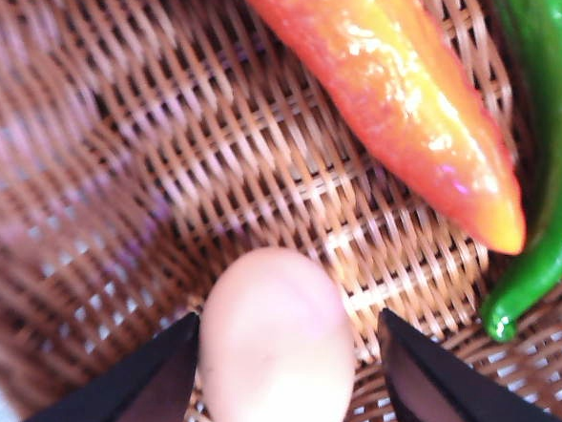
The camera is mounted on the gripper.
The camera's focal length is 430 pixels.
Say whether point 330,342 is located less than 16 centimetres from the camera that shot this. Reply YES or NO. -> YES
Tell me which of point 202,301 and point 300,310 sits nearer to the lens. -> point 300,310
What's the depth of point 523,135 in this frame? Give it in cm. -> 12.7
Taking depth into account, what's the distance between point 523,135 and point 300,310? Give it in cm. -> 8.4
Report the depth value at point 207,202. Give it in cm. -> 13.8
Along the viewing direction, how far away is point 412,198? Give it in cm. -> 13.7
